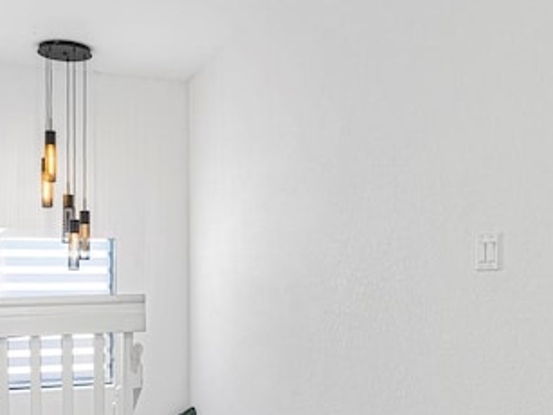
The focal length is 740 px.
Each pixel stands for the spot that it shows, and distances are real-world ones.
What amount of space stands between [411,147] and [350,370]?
0.93 meters

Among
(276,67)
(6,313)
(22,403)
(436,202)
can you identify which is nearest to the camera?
(6,313)

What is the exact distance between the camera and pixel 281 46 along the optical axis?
3.69 metres

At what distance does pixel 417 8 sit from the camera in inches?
101

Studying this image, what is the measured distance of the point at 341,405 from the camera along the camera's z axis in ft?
9.71

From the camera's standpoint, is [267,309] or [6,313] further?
[267,309]

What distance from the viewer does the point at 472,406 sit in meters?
2.17

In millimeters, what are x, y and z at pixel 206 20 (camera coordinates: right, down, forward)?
(-386, -1013, 4158)

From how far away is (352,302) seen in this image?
2.90 metres

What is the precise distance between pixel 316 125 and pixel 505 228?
4.38ft

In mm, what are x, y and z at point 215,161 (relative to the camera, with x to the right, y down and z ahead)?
(-388, -284, 4720)

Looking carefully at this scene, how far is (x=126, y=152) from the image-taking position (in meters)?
5.19

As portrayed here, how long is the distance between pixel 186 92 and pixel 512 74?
140 inches

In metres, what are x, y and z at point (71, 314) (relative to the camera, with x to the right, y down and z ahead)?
(-0.58, 0.30, 2.07)

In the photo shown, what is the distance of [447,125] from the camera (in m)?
2.36

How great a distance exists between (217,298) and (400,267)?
7.20 ft

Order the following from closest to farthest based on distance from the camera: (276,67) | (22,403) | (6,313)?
(6,313) → (276,67) → (22,403)

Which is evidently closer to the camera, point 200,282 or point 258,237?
point 258,237

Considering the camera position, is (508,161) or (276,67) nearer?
(508,161)

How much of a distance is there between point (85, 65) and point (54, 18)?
3.08 feet

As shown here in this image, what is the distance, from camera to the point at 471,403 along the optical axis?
7.15ft

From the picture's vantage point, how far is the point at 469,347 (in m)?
2.20

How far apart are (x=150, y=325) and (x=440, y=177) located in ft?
10.6
